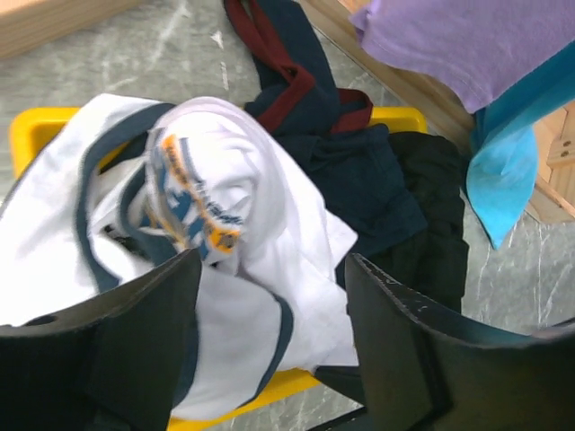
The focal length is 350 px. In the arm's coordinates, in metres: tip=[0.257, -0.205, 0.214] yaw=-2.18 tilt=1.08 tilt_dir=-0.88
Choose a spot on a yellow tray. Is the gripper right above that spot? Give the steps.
Yellow tray: at (34, 127)
Spot straight below the gripper: (229, 260)
Gap right in the picture ≈ -0.114 m
Gap up in the picture ≈ 0.087 m
Picture right, in the arm's axes = (cos(yaw), sin(yaw)) = (cos(-2.18), sin(-2.18)) = (-0.572, -0.820)
Picture up, in the arm's axes = (-sin(yaw), cos(yaw)) = (0.820, -0.572)
Move = gap right × picture right + gap up × picture up = -0.114 × (-0.572, -0.820) + 0.087 × (0.820, -0.572) = (0.137, 0.044) m
Target = tip + move = (0.257, -0.205) + (0.137, 0.044) = (0.394, -0.161) m
Distance to move = √(0.137² + 0.044²) = 0.144 m
Lined up (within 0.02 m)? 0.144 ≥ 0.02, so no
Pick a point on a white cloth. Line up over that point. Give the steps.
White cloth: at (288, 250)
Spot straight below the gripper: (229, 260)
Gap right in the picture ≈ 0.052 m
Gap up in the picture ≈ 0.008 m
Picture right, in the arm's axes = (cos(yaw), sin(yaw)) = (cos(-2.18), sin(-2.18)) = (-0.572, -0.820)
Picture up, in the arm's axes = (-sin(yaw), cos(yaw)) = (0.820, -0.572)
Move = gap right × picture right + gap up × picture up = 0.052 × (-0.572, -0.820) + 0.008 × (0.820, -0.572) = (-0.023, -0.047) m
Target = tip + move = (0.257, -0.205) + (-0.023, -0.047) = (0.234, -0.252) m
Distance to move = √((-0.023)² + (-0.047)²) = 0.052 m
Already lined up (within 0.02 m)? 0.052 ≥ 0.02, so no
